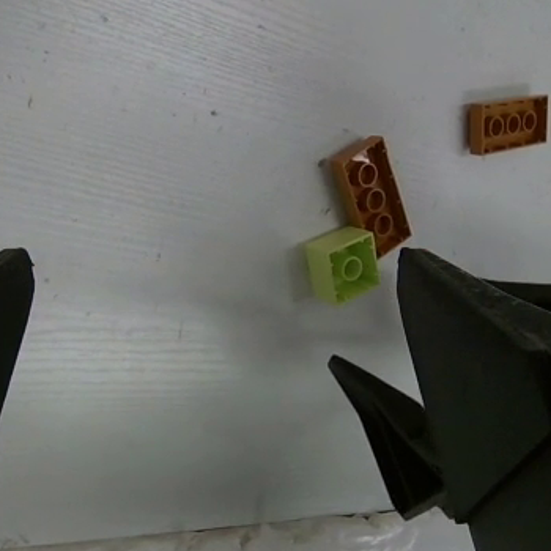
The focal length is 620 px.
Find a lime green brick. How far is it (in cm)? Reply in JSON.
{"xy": [343, 255], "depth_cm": 32.3}
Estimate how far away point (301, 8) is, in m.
0.31
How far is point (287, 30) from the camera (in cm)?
30.7
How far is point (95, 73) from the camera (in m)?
0.26
